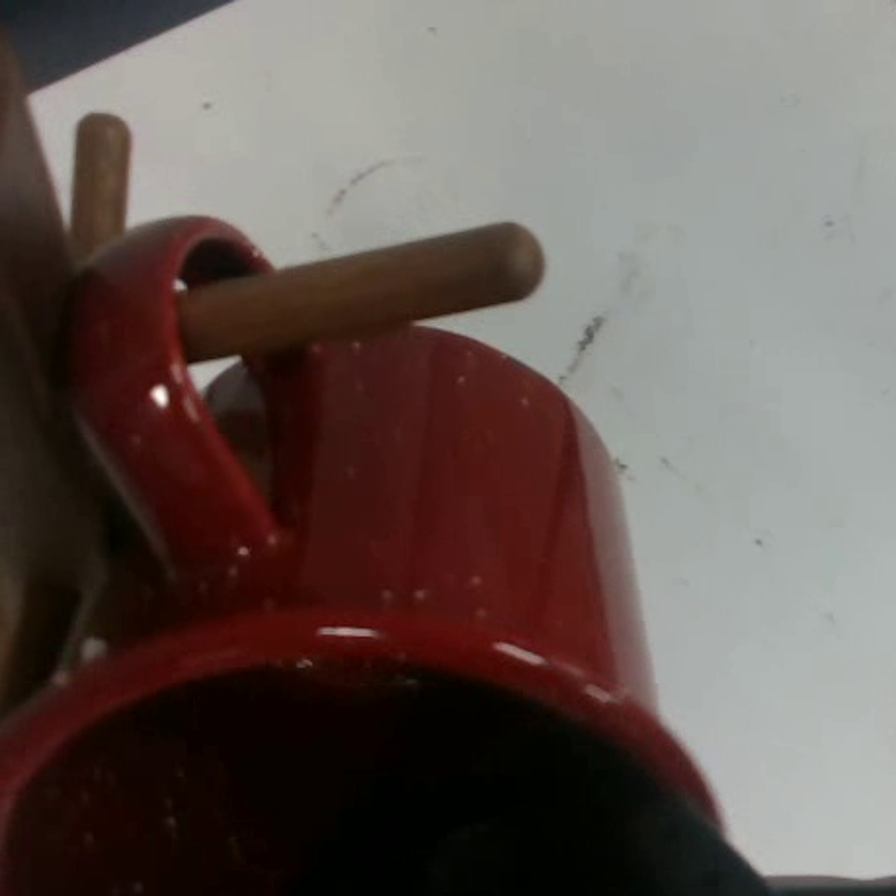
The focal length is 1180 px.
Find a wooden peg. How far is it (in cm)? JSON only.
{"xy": [360, 287], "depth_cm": 13.8}
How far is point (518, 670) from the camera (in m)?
0.135
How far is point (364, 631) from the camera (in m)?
0.133
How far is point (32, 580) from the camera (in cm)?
19.3
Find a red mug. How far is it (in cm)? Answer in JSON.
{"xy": [426, 524], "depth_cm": 15.8}
